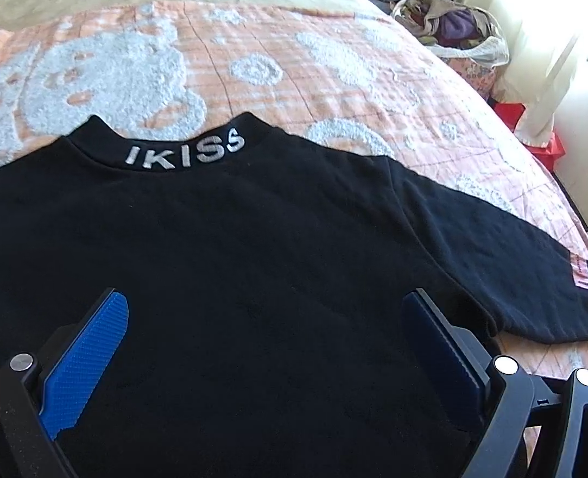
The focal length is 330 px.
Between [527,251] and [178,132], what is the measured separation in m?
0.36

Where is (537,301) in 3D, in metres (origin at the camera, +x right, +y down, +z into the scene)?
(0.235, 0.067, 0.257)

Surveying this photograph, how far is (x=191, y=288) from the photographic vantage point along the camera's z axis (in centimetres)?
18.8

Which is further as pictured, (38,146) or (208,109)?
(208,109)

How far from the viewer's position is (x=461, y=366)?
7.5 centimetres

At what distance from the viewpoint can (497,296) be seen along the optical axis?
23.2 centimetres

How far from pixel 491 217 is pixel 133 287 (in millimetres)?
317

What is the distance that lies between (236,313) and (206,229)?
0.06 metres

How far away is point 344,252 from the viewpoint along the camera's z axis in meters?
0.23

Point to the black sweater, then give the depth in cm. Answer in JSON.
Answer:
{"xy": [208, 290], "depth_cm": 19.1}

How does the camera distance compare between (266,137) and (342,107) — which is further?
(342,107)

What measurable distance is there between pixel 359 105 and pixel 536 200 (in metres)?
0.27

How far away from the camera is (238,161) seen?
0.24 m

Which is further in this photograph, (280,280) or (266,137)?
(266,137)

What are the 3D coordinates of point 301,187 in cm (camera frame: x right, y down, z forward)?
(0.5, -3.8, 24.9)

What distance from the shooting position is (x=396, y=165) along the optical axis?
0.29 meters

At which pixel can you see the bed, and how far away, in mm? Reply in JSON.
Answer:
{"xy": [208, 35], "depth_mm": 371}

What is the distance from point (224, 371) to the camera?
0.559 feet

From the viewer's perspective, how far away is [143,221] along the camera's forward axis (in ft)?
0.65
